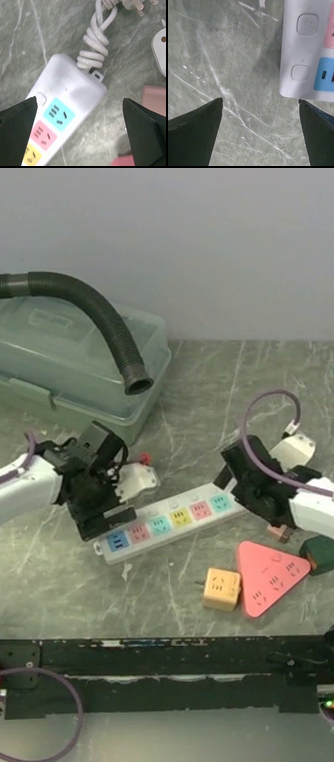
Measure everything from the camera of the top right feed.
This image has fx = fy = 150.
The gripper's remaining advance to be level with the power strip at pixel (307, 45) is 2 cm.
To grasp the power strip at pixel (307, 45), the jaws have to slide right.
